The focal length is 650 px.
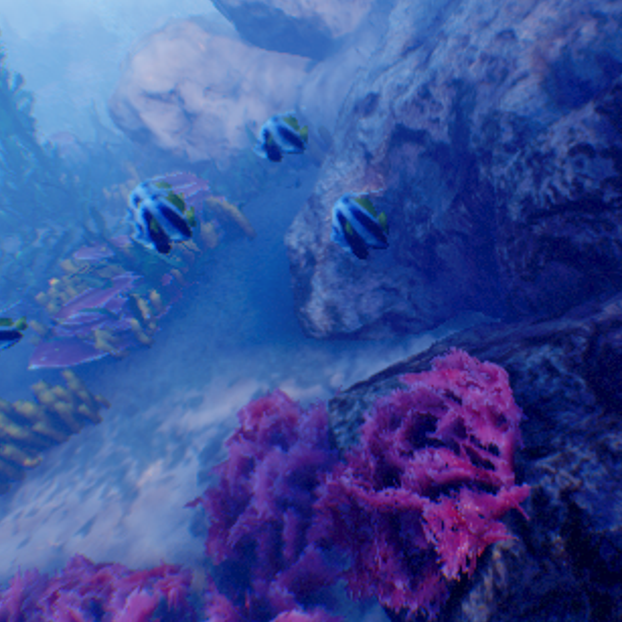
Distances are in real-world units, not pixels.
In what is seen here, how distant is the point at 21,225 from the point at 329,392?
7.49m

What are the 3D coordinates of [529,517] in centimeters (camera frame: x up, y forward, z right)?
(-105, 323, 113)

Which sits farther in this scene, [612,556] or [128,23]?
[128,23]

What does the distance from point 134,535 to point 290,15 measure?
845 centimetres

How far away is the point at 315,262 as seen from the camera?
23.6ft

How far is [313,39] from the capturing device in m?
11.1

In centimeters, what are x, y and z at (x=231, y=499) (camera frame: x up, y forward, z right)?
(-143, 533, -55)

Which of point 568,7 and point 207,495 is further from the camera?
point 568,7

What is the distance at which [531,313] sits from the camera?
4943 millimetres

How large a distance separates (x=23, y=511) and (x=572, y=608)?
5.69 m

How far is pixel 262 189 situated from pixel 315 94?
1.73 m

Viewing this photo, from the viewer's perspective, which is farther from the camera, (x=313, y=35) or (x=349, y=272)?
(x=313, y=35)

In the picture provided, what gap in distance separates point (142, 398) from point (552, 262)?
4.64 m

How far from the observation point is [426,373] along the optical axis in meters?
3.79

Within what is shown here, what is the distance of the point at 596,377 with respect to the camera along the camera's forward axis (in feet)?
12.6

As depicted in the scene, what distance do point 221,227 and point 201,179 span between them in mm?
771

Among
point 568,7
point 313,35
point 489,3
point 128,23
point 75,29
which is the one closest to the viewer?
point 568,7

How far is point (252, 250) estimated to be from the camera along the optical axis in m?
8.74

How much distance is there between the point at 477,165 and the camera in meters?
5.74

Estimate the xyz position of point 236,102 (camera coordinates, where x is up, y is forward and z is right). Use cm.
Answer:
(361, 1136, -119)

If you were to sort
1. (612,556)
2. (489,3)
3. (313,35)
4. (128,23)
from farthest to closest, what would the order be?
1. (128,23)
2. (313,35)
3. (489,3)
4. (612,556)

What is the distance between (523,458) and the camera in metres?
3.43

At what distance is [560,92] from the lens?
18.0ft
